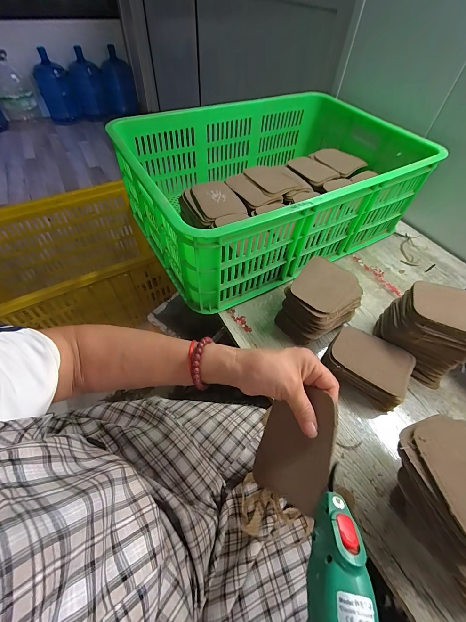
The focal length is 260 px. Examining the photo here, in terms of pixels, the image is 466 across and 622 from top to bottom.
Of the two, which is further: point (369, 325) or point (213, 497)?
point (369, 325)

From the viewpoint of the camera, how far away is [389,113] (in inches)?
37.49

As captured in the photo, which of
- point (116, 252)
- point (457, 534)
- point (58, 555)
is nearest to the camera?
point (58, 555)

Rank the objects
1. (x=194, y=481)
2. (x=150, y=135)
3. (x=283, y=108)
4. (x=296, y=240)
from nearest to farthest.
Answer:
(x=194, y=481)
(x=296, y=240)
(x=150, y=135)
(x=283, y=108)

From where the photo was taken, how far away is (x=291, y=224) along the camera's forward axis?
452 millimetres

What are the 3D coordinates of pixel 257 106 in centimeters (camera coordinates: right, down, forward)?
(6.6, -54.6, 70.5)

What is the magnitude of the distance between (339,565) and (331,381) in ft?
0.47

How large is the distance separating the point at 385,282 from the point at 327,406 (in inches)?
17.57

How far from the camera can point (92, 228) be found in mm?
1254

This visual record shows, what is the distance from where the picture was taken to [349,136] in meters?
0.73

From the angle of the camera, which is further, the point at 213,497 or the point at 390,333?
the point at 390,333

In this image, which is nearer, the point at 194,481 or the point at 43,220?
the point at 194,481

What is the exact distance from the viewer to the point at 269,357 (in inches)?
10.68

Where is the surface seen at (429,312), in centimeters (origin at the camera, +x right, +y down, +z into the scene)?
(29.5, 0.2, 39.7)

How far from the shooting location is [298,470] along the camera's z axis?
26.2cm

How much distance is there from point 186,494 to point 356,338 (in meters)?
0.35

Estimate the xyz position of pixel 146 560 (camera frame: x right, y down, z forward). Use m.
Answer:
(-0.063, 0.180, 0.192)

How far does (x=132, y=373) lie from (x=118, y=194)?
111.2 centimetres

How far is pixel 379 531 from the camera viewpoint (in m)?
0.33

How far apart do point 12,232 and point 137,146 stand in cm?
77.2

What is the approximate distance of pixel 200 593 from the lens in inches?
11.80

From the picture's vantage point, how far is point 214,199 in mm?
566

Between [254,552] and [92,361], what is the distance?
30.4cm
